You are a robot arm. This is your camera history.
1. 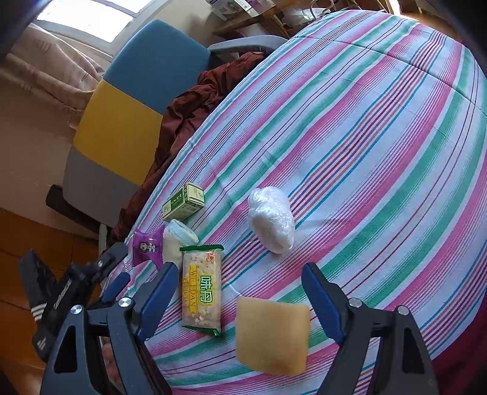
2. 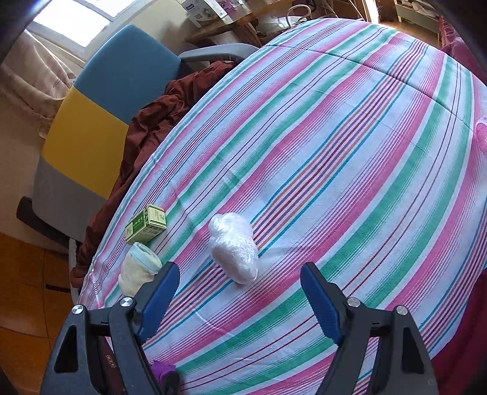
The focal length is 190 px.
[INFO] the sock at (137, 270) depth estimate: 20.1 centimetres
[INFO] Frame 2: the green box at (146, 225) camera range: 22.2 centimetres
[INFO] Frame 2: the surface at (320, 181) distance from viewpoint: 15.6 centimetres
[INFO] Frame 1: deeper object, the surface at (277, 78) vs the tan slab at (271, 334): the surface at (277, 78)
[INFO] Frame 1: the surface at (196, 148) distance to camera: 32.9 centimetres
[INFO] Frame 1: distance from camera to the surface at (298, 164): 18.7 centimetres
